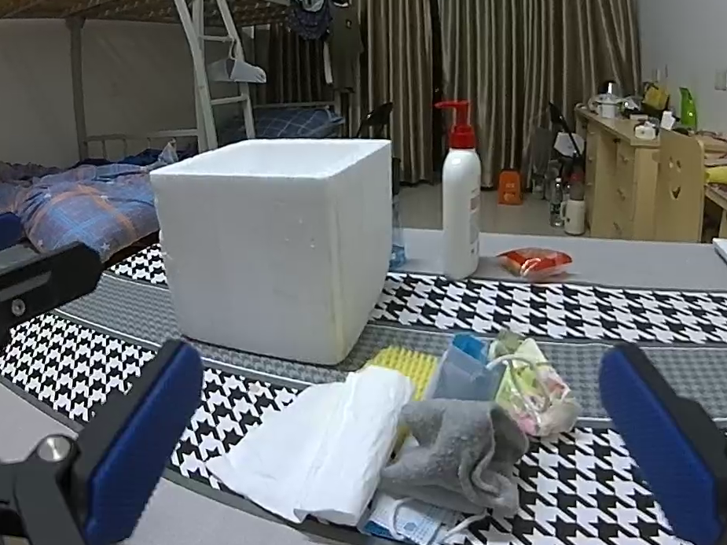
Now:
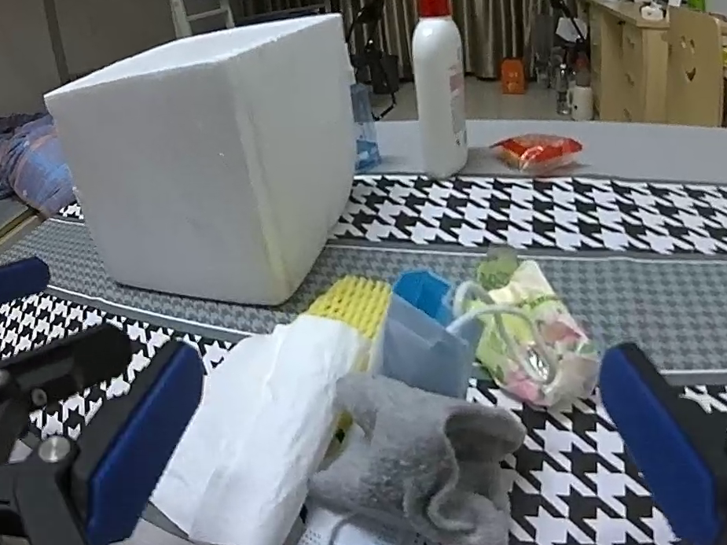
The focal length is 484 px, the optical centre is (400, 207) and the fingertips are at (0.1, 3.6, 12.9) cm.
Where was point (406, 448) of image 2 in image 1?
[466, 428]
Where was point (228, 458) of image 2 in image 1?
[323, 456]
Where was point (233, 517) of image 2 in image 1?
[332, 491]
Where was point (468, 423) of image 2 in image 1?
[498, 421]
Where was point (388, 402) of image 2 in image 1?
[450, 405]
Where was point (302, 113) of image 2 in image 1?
[365, 220]
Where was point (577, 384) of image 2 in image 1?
[563, 421]
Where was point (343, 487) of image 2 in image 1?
[411, 469]
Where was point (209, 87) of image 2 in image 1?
[313, 195]
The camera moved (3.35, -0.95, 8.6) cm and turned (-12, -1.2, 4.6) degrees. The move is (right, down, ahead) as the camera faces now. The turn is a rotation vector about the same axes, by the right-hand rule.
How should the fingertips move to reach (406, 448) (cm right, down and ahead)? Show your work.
Same point in image 1: (466, 428)
Lens distortion: noticeable, but triangulation still works here
With the camera's turn undone = (466, 428) rotated by (12, 1.2, -4.6) degrees = (484, 309)
Parallax in y = 309 − 448 = -139 px
Pixels from centre = 309 − 207 = 102 px
Depth = (focal length × move down − pixels from centre × move ahead) / parallax = (484 × (-0.95) − 102 × 8.6) / (-139) = (-459.8 − 877.2) / (-139) = -1337 / (-139) = 9.6 cm
Right of the camera ≈ 0.1 cm
Down from the camera ≈ 5.3 cm
From the fingertips = (right, down, depth) − fingertips = (0.1, 5.3, 9.6) − (0.1, 3.6, 12.9) = (0.0, 1.7, -3.3) cm
Is that point where the fingertips would close? maybe
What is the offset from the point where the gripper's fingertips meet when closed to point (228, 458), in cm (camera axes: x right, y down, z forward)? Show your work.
Same point in image 1: (323, 456)
Lens distortion: too large to triangulate
Estimated depth ≈ 14.1 cm
Right of the camera ≈ -5.9 cm
Down from the camera ≈ 8.6 cm
From the fingertips = (right, down, depth) − fingertips = (-5.9, 8.6, 14.1) − (0.1, 3.6, 12.9) = (-6.0, 5.0, 1.2) cm
Is that point where the fingertips would close? no
